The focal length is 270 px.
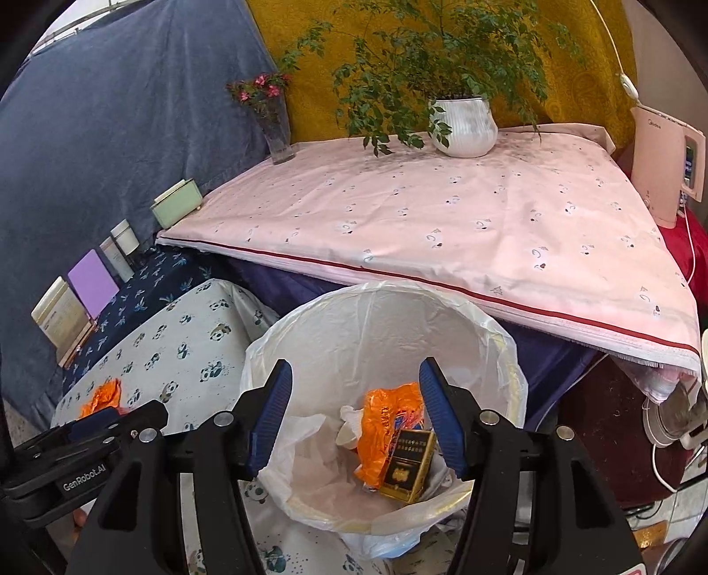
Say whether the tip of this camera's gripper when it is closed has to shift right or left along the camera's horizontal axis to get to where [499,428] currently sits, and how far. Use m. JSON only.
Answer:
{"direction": "right", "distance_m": 0.043}

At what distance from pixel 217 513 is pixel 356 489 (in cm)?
30.4

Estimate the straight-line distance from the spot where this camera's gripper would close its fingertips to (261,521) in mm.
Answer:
161

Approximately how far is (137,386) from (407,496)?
40.7cm

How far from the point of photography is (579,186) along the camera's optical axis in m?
0.326

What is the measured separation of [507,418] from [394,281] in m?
0.181

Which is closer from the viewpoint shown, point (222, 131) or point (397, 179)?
point (397, 179)

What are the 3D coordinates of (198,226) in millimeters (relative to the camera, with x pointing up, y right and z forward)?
(187, -412, 615)

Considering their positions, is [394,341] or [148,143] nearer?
[394,341]

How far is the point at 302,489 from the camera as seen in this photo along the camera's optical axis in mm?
176

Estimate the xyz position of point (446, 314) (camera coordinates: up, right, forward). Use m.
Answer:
(-0.017, 0.093, 0.272)

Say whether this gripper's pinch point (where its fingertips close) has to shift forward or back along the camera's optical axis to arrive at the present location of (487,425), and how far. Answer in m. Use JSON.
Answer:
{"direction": "back", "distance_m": 0.059}

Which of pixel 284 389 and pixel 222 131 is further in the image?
pixel 222 131

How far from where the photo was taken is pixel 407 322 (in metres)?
0.320

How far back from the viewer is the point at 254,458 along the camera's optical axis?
66 millimetres

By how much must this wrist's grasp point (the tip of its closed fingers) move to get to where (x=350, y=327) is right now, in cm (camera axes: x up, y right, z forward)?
(0.0, -0.8, 20.3)

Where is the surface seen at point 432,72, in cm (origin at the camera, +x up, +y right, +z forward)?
(51.3, 17.5, 44.9)

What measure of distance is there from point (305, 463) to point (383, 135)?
58.3 centimetres

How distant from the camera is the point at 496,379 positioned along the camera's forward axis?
20.0 centimetres

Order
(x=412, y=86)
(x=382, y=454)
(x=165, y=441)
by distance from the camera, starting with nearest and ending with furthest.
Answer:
1. (x=165, y=441)
2. (x=382, y=454)
3. (x=412, y=86)

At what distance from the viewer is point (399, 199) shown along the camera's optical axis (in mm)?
417

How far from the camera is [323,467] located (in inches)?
10.81

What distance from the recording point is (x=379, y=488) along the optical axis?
10.95 inches

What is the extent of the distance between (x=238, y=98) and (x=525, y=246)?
1.154m

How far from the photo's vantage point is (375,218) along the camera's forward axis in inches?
14.98

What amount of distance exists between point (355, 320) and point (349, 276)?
0.176ft

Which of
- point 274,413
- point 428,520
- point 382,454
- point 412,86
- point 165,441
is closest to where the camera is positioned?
point 165,441
